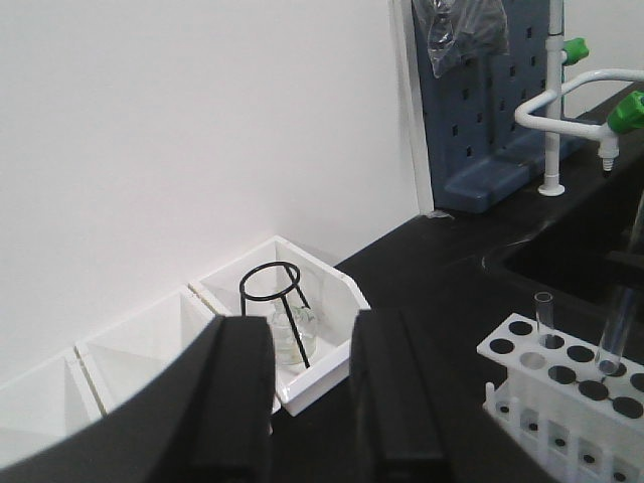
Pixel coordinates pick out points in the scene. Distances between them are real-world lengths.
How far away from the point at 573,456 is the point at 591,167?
688mm

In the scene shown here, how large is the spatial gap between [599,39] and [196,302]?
1153 mm

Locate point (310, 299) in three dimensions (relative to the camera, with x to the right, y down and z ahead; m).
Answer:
(0.001, 0.114, 0.725)

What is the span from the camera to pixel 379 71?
0.82 m

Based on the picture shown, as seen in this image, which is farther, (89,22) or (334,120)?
(334,120)

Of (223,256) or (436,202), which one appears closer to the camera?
(223,256)

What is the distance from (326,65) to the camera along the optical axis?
752mm

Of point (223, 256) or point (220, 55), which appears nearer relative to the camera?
point (220, 55)

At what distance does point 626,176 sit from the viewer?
96.0cm

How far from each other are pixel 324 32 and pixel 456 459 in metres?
0.73

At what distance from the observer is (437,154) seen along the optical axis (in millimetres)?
911

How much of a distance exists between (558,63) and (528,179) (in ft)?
0.73

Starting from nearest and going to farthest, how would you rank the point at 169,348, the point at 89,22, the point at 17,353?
the point at 89,22
the point at 17,353
the point at 169,348

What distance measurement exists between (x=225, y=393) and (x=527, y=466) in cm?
4.8

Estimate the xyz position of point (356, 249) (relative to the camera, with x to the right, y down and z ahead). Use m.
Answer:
(0.085, 0.050, 0.899)

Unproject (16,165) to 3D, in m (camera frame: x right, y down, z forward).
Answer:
(-0.321, -0.062, 0.548)

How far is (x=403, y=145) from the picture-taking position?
35.26 inches

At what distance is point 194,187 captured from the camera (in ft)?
2.23

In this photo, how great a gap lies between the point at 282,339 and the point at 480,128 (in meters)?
0.59

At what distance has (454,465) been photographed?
0.222 ft

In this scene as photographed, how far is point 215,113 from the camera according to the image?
26.31 inches

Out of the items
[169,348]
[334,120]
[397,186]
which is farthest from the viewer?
[397,186]

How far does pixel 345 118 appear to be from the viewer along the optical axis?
0.80 m
